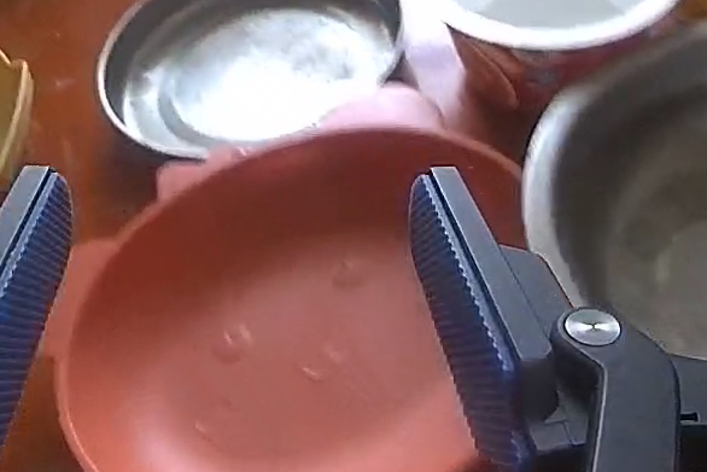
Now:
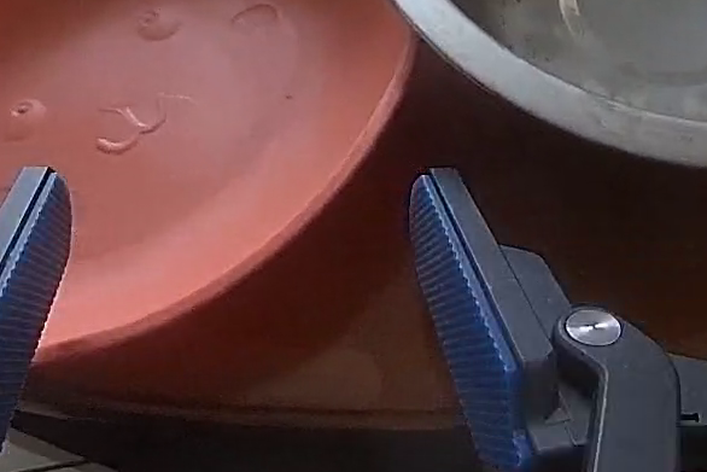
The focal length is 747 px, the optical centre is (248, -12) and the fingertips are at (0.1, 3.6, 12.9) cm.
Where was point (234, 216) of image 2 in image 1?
[402, 447]
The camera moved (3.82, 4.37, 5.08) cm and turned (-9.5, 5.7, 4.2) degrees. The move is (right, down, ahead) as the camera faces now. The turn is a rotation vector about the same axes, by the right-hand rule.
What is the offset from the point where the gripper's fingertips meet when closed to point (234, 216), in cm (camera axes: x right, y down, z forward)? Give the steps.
In image 1: (402, 447)
Lens distortion: too large to triangulate
Depth ≈ 14.9 cm
Right of the camera ≈ -0.3 cm
Down from the camera ≈ 4.7 cm
From the fingertips = (right, down, depth) - fingertips = (-0.3, 4.7, 14.9) - (0.1, 3.6, 12.9) = (-0.4, 1.1, 2.0) cm
Would the fingertips close on that exact spot? no
